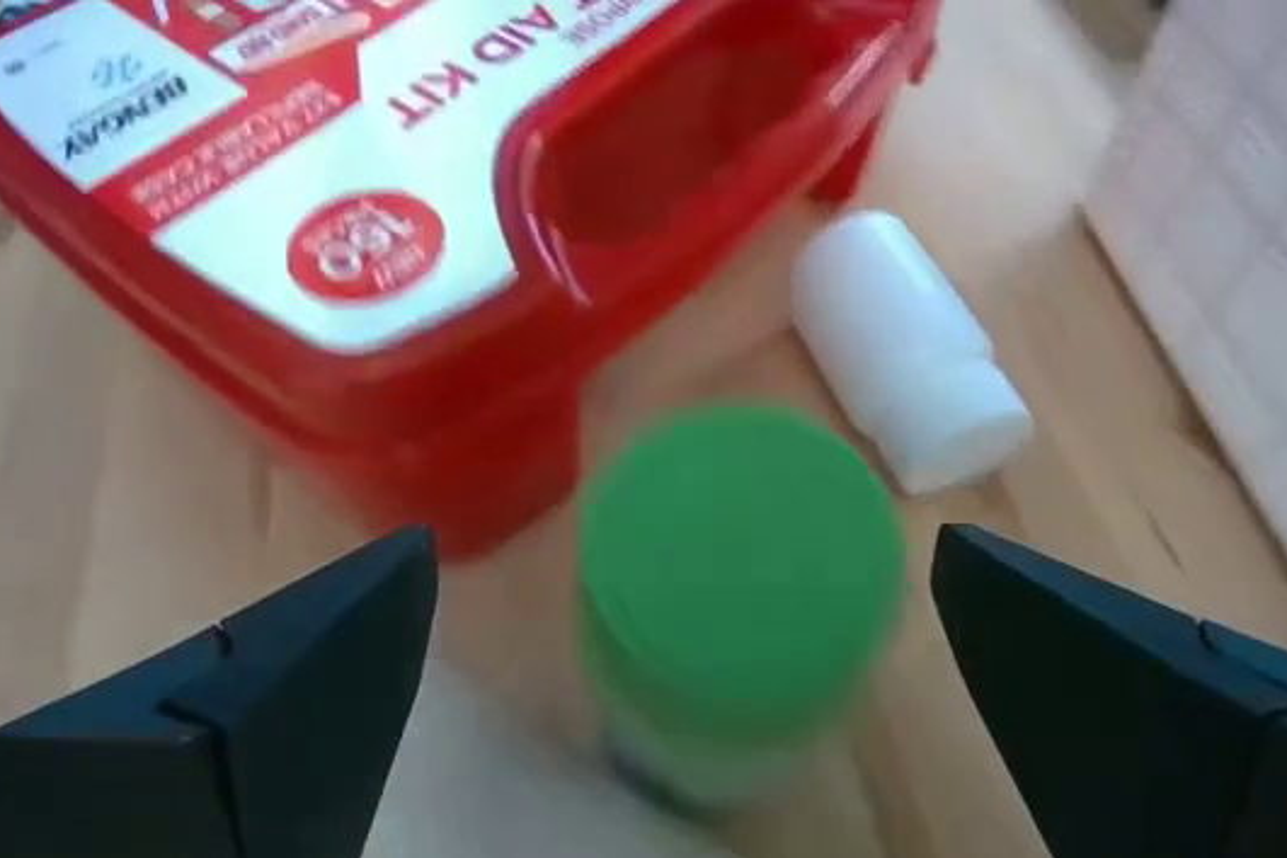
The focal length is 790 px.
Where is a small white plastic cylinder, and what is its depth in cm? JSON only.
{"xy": [890, 328], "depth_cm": 20.0}
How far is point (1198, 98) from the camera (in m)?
0.22
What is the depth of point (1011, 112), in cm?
28.8
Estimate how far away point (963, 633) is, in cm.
10.0
